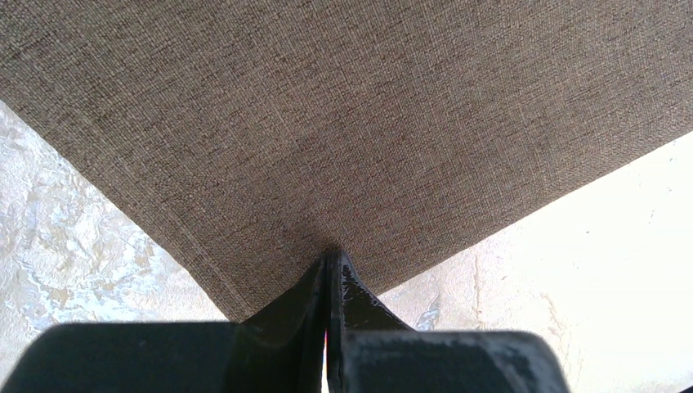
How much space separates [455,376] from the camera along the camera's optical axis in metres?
0.032

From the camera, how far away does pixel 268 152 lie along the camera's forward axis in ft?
0.406

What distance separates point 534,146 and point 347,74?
8.2 centimetres

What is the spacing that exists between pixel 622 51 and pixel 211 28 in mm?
145

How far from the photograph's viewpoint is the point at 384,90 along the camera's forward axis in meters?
0.121

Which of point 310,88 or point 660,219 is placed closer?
point 310,88

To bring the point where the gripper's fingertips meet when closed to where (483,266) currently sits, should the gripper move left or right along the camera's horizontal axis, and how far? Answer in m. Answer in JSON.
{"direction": "right", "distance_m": 0.072}

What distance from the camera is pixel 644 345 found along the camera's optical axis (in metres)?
0.246

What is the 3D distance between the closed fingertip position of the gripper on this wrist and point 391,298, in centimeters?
4.1

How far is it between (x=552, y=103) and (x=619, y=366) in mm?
230

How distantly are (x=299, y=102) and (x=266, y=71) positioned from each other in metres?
0.014

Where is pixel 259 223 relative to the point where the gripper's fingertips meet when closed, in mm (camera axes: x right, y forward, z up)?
(-28, -12, 16)

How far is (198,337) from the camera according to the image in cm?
3.4

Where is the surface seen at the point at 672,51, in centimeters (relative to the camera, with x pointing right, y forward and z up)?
(12.3, 13.3, 5.7)

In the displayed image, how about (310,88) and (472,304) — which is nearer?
(310,88)

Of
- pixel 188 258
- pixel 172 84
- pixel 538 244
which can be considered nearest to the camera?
pixel 172 84

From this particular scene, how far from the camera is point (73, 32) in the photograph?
9.6 cm

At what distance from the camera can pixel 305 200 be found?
0.135 meters

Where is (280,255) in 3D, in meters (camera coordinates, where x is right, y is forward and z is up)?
(-0.029, 0.145, -0.023)

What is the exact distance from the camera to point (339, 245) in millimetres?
149

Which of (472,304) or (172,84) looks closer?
(172,84)

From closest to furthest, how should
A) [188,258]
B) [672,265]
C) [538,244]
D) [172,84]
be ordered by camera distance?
1. [172,84]
2. [188,258]
3. [538,244]
4. [672,265]

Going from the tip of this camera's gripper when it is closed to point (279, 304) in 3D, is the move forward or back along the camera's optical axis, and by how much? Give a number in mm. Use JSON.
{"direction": "back", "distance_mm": 55}

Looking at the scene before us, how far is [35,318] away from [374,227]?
13.8 cm

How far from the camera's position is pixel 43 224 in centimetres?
11.9

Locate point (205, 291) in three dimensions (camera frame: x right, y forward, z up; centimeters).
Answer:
(-6.1, 14.5, -3.8)

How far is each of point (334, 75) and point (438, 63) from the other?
3.6cm
